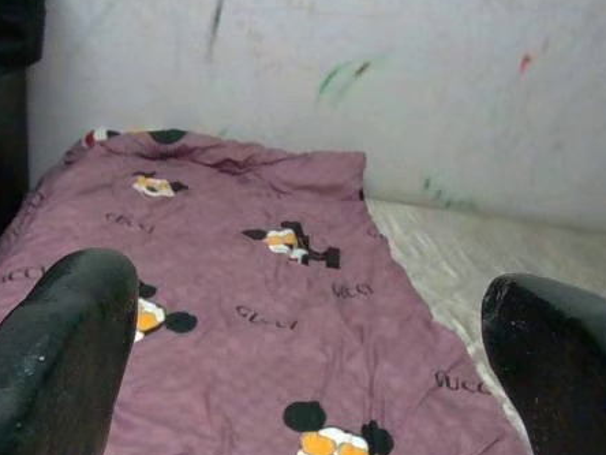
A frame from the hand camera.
(1) Which object has the greater depth, the spot at pixel <314, 373> or the spot at pixel <403, 238>?
Solution: The spot at pixel <403, 238>, by depth.
(2) If I drew a straight line from the spot at pixel <468, 256> to the spot at pixel <367, 187>, how long would it be?
Solution: They're about 0.3 metres apart.
(3) which of the spot at pixel <468, 256> and the spot at pixel <605, 450> does the camera see from farther away
Solution: The spot at pixel <468, 256> lies farther out.
(4) How long would a straight line from the spot at pixel <314, 373> to the spot at pixel <111, 153> be?
Solution: Estimated: 0.8 metres.
(5) Judge whether the spot at pixel <251, 364> lies more than 0.4 metres away from the camera.
Solution: Yes.
(6) Distance of the spot at pixel <367, 187> from the lens?
Solution: 1.5 metres from the camera.
